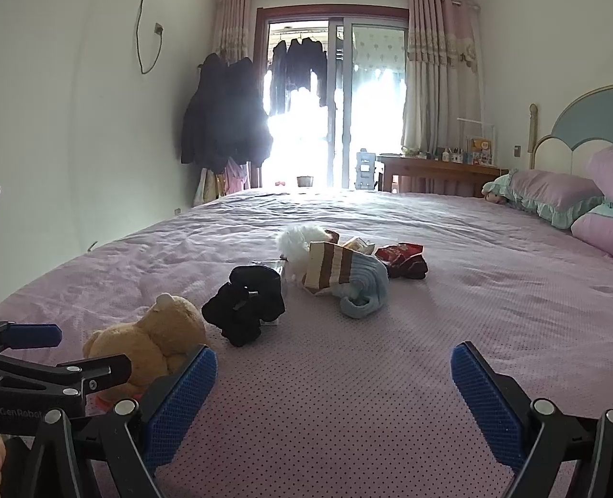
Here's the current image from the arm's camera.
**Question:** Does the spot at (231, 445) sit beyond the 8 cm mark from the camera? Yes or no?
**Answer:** yes

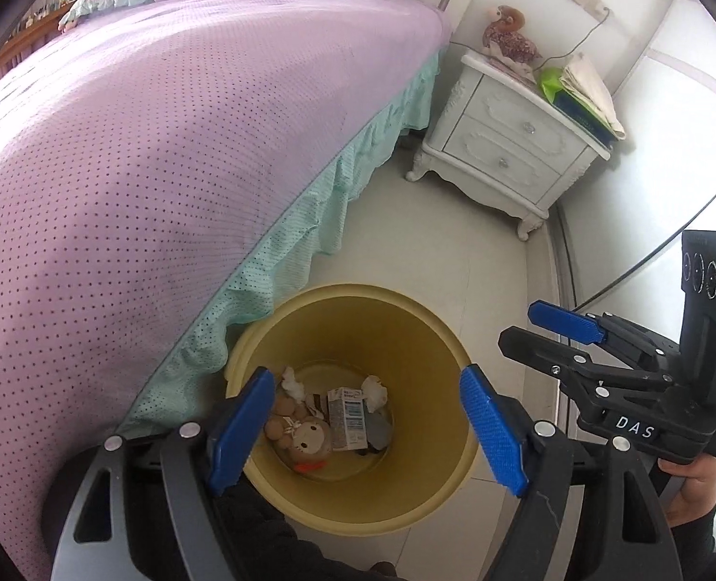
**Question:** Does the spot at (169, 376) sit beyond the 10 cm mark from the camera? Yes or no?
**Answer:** yes

